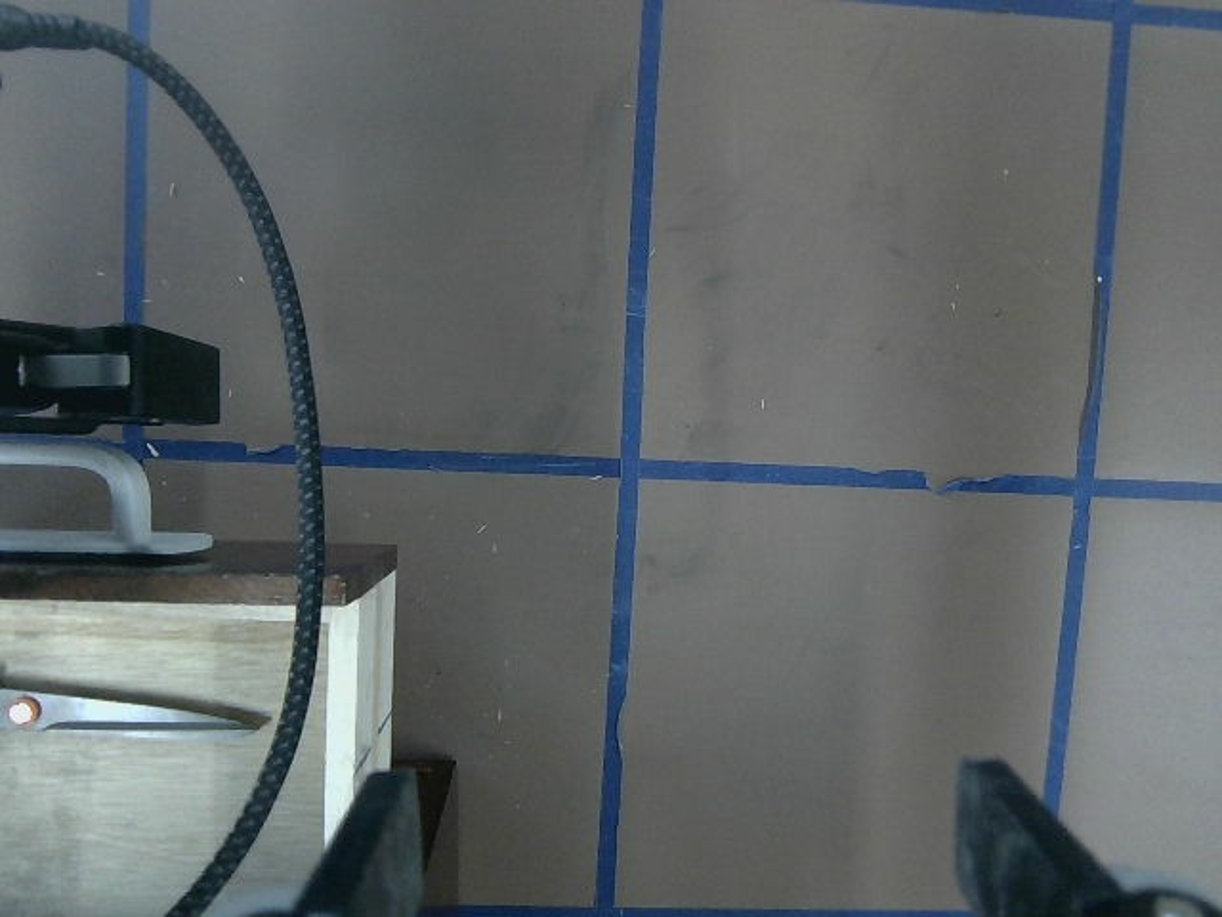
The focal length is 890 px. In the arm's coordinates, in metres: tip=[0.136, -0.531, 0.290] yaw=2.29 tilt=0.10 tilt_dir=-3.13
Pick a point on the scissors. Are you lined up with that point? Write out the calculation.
Scissors: at (31, 711)
Where the gripper would land: (608, 557)
Offset right in the image: about -0.215 m
Offset up in the image: about -0.033 m
Image right, in the arm's axes = (cos(yaw), sin(yaw)) = (cos(2.29), sin(2.29)) = (-0.659, 0.752)
Image up, in the arm's axes = (-sin(yaw), cos(yaw)) = (-0.752, -0.659)
Move = offset right * image right + offset up * image up = -0.215 * (-0.659, 0.752) + (-0.033) * (-0.752, -0.659) = (0.167, -0.140) m
Target = tip + move = (0.136, -0.531) + (0.167, -0.140) = (0.303, -0.671) m
Distance to move = sqrt(0.167^2 + (-0.140)^2) = 0.218 m
Lined up (within 0.02 m)? 0.218 >= 0.02, so no
